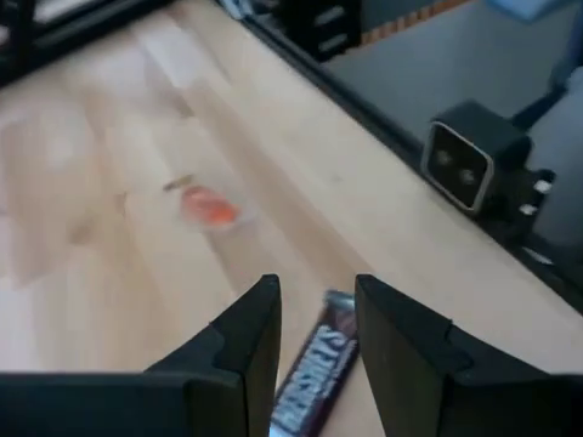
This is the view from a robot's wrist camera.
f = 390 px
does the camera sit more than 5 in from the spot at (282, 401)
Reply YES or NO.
YES
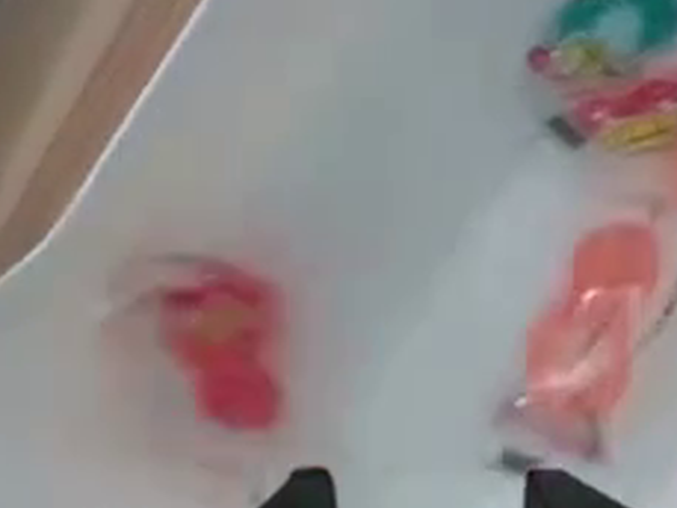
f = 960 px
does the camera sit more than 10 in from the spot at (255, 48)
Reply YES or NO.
NO
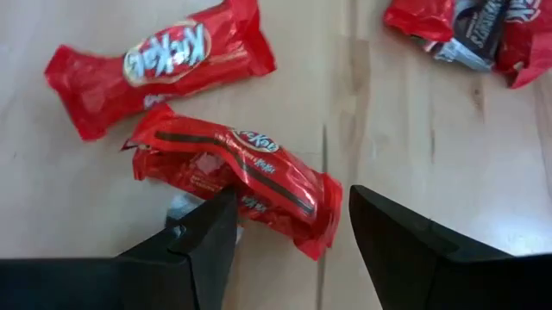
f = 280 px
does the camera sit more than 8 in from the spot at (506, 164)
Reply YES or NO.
NO
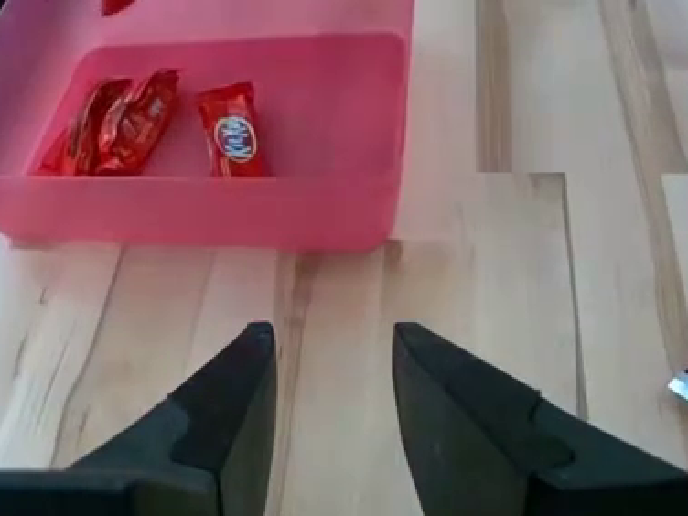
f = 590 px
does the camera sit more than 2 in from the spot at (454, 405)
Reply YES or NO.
YES
